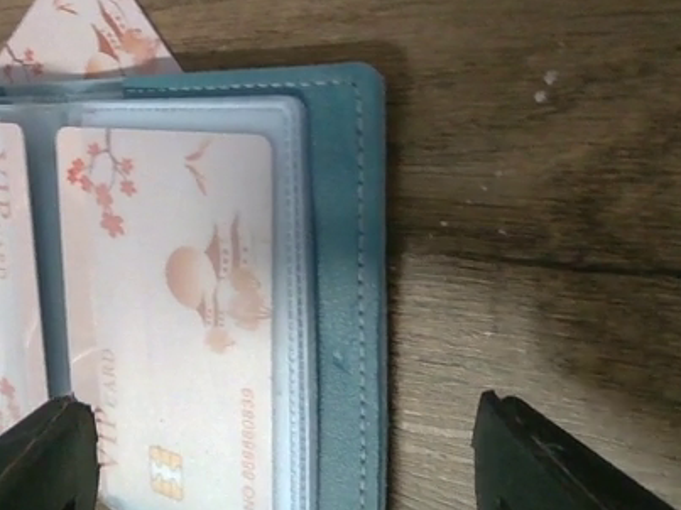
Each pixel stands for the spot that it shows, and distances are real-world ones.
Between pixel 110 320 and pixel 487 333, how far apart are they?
7.6 cm

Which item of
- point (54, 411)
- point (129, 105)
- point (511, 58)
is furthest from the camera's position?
point (129, 105)

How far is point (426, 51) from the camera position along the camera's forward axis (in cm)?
11.2

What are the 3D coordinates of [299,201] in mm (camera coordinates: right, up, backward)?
(-7, 9, -115)

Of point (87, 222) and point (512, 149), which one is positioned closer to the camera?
point (512, 149)

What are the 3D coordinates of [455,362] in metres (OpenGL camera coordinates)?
(0.020, -0.019, -0.122)

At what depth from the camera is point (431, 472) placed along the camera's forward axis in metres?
0.129

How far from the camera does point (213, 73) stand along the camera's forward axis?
0.124m

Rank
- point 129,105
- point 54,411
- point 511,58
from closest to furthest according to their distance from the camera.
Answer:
point 54,411
point 511,58
point 129,105

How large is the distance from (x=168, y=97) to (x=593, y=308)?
86 millimetres

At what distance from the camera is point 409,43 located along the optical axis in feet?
0.369

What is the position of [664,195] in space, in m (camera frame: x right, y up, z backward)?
(0.048, 0.009, -0.102)

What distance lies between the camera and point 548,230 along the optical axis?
0.110 m

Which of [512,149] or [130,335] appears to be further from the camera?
[130,335]

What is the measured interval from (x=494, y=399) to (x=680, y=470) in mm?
35

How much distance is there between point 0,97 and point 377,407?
0.384ft

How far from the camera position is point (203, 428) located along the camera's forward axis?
0.438ft

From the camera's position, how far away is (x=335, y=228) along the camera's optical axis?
0.384ft

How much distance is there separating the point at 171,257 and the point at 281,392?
33mm

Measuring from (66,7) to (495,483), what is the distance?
0.133 meters

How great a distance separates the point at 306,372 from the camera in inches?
4.84

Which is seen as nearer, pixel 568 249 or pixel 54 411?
pixel 54 411

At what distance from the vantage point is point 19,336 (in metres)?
0.149
